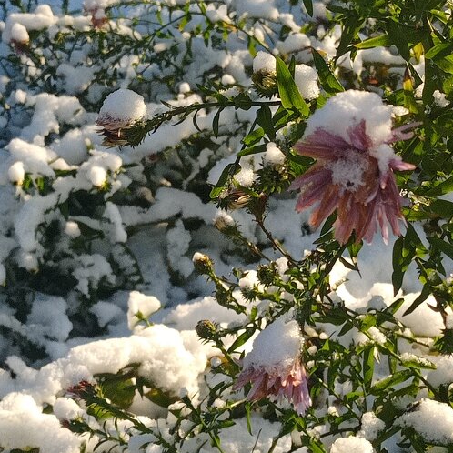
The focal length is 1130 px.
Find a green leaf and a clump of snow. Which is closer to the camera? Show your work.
Green leaf: at (289, 90), depth ≈ 41.4 cm
Clump of snow: at (353, 115), depth ≈ 35.4 cm
Compare the depths: 35.4 < 41.4
Answer: clump of snow
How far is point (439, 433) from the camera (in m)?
0.493
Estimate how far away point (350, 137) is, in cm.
35.0
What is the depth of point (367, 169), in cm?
35.2
